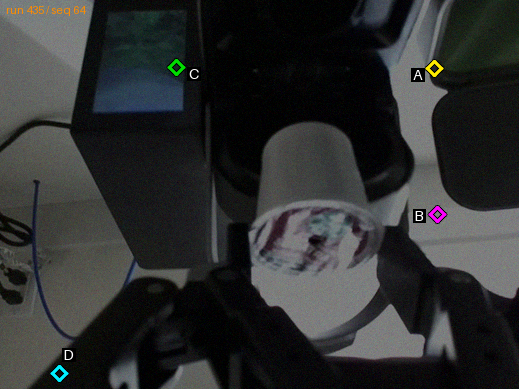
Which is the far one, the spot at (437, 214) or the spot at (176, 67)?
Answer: spot at (437, 214)
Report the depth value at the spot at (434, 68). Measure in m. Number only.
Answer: 0.401
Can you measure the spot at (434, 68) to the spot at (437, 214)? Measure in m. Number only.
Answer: 0.518
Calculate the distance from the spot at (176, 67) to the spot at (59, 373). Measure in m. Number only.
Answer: 0.245
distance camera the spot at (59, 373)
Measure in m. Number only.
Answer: 0.085
